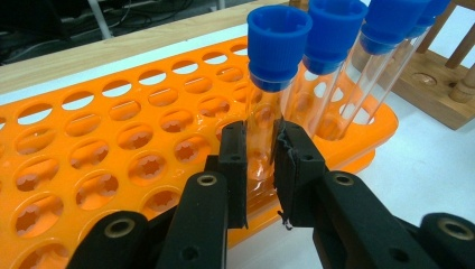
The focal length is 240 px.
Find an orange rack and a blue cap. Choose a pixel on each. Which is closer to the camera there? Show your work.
Orange rack: pixel (108, 140), depth ~ 12.2 cm
Blue cap: pixel (279, 24), depth ~ 5.8 cm
Depths: 5.8 < 12.2
Closer to the camera: blue cap
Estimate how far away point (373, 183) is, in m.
0.161
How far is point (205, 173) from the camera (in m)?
0.073
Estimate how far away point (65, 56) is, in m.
0.299
